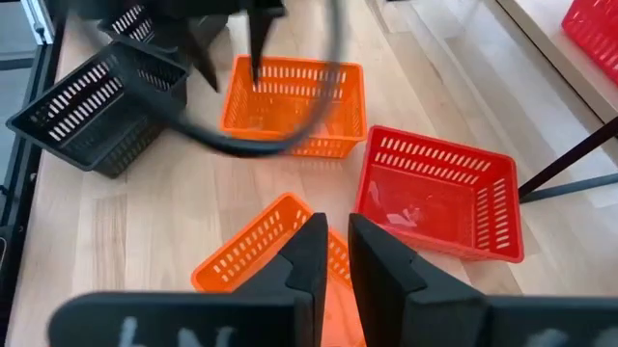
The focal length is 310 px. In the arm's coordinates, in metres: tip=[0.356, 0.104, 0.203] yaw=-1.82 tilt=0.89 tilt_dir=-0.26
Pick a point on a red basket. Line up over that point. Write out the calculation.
Red basket: pixel (436, 194)
Going straight down, the gripper lands at: (316, 306)
Offset right in the image ~ 0.140 m
Offset up in the image ~ 0.121 m
Image right, in the arm's axes = (cos(yaw), sin(yaw)) = (cos(-1.82), sin(-1.82)) = (-0.247, -0.969)
Image up, in the arm's axes = (-sin(yaw), cos(yaw)) = (0.969, -0.247)
Move = offset right * image right + offset up * image up = 0.140 * (-0.247, -0.969) + 0.121 * (0.969, -0.247) = (0.083, -0.166) m
New position = tip + move = (0.356, 0.104) + (0.083, -0.166) = (0.439, -0.062) m
Length of the move = sqrt(0.083**2 + (-0.166)**2) = 0.186 m
Lined up to begin with (within 0.02 m)? 0.186 >= 0.02, so no
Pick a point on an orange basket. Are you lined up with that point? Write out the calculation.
Orange basket: pixel (266, 109)
Going straight down, the gripper lands at: (316, 306)
Offset right in the image ~ -0.062 m
Offset up in the image ~ 0.236 m
Image right, in the arm's axes = (cos(yaw), sin(yaw)) = (cos(-1.82), sin(-1.82)) = (-0.247, -0.969)
Image up, in the arm's axes = (-sin(yaw), cos(yaw)) = (0.969, -0.247)
Move = offset right * image right + offset up * image up = -0.062 * (-0.247, -0.969) + 0.236 * (0.969, -0.247) = (0.244, 0.002) m
New position = tip + move = (0.356, 0.104) + (0.244, 0.002) = (0.600, 0.106) m
Length of the move = sqrt(0.244**2 + 0.002**2) = 0.244 m
Lined up (within 0.02 m)? 0.244 >= 0.02, so no
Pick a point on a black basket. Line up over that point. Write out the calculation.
Black basket: pixel (87, 121)
Going straight down, the gripper lands at: (316, 306)
Offset right in the image ~ -0.278 m
Offset up in the image ~ 0.205 m
Image right, in the arm's axes = (cos(yaw), sin(yaw)) = (cos(-1.82), sin(-1.82)) = (-0.247, -0.969)
Image up, in the arm's axes = (-sin(yaw), cos(yaw)) = (0.969, -0.247)
Move = offset right * image right + offset up * image up = -0.278 * (-0.247, -0.969) + 0.205 * (0.969, -0.247) = (0.267, 0.219) m
New position = tip + move = (0.356, 0.104) + (0.267, 0.219) = (0.623, 0.323) m
Length of the move = sqrt(0.267**2 + 0.219**2) = 0.345 m
Lined up to begin with (within 0.02 m)? 0.345 >= 0.02, so no
